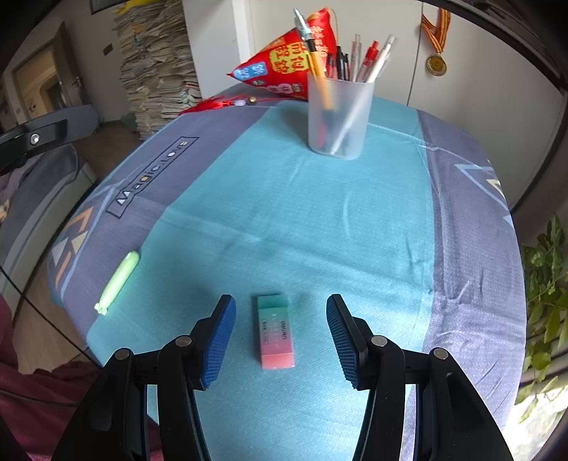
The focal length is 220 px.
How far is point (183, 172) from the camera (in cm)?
23.4
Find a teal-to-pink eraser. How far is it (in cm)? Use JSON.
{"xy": [277, 349], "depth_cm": 12.0}
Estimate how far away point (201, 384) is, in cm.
6.1
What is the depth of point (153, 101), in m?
0.979
